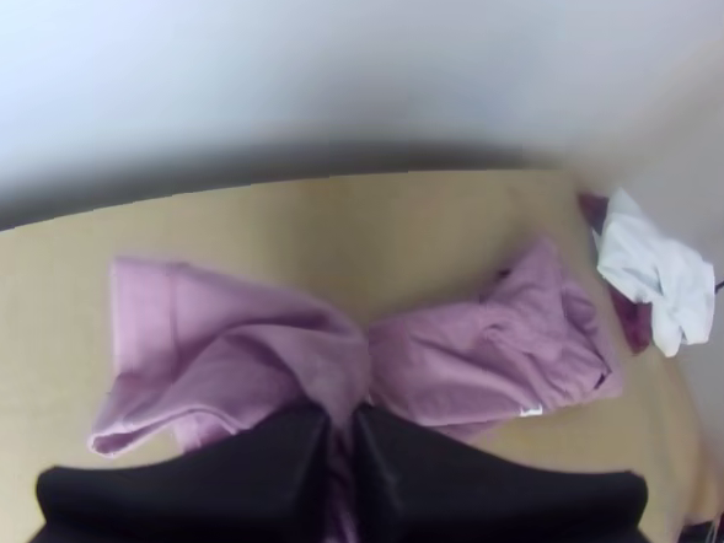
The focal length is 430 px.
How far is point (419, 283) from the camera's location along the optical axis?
0.401m

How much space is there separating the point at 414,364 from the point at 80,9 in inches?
15.22

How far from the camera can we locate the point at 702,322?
54.0 centimetres

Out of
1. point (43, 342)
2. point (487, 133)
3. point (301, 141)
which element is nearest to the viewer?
point (43, 342)

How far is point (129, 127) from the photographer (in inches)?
13.45

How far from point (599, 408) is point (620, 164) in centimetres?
85.6

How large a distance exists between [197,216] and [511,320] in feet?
0.963

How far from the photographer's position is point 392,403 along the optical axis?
31.5 cm

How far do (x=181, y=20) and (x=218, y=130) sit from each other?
145mm

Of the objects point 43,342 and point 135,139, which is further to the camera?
point 135,139

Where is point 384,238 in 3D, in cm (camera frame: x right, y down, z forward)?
(2.1, -3.1, 40.9)

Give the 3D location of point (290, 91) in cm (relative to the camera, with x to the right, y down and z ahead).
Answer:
(-7.2, -18.9, 41.1)

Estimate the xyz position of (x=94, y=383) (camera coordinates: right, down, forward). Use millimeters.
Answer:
(-173, 70, 227)

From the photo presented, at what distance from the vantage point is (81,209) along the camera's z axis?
0.387m

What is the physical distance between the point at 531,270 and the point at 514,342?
0.303ft

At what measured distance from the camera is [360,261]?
0.381m

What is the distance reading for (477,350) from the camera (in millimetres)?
369

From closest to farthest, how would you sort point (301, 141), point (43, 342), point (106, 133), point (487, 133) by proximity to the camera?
1. point (43, 342)
2. point (106, 133)
3. point (301, 141)
4. point (487, 133)

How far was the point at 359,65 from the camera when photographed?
0.422 m

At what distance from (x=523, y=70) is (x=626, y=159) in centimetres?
67.5

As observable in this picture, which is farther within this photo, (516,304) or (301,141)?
(301,141)

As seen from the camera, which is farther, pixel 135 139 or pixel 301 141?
pixel 301 141

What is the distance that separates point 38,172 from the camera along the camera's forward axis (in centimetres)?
31.5
